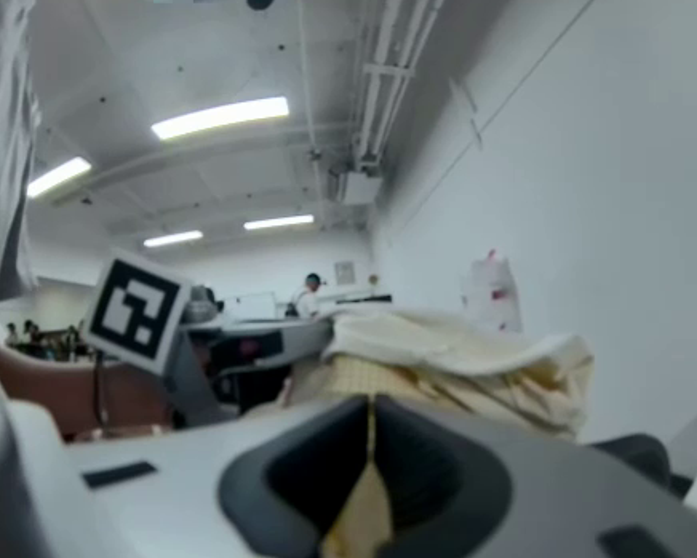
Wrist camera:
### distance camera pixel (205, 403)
~14.8 centimeters

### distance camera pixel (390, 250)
~401.5 centimeters

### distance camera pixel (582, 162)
~68.4 centimeters

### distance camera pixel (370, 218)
~528.4 centimeters

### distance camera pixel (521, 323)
~122.5 centimeters

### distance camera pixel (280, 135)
~298.2 centimeters

